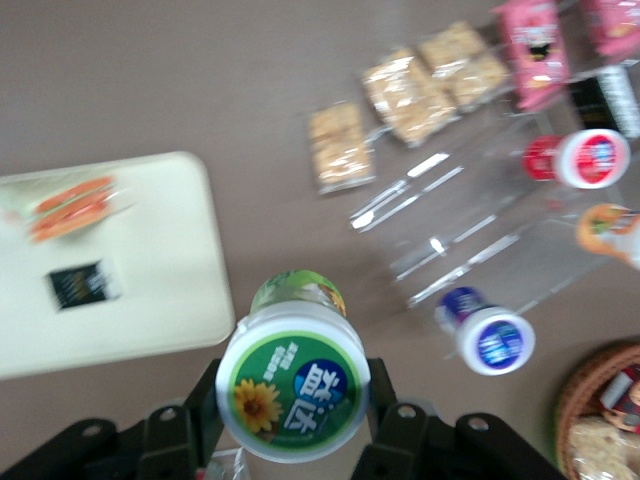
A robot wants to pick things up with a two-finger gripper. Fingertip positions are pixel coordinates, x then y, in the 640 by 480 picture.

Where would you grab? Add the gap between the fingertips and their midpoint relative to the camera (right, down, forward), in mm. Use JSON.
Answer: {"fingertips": [[306, 151], [373, 139]], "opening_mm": 85, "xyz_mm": [19, -118, 481]}

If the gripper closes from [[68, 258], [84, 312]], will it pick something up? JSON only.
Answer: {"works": true}

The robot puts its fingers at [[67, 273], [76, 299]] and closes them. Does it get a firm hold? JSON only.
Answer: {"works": false, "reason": "too_narrow"}

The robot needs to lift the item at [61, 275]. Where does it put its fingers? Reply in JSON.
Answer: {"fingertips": [[72, 257], [91, 311]]}

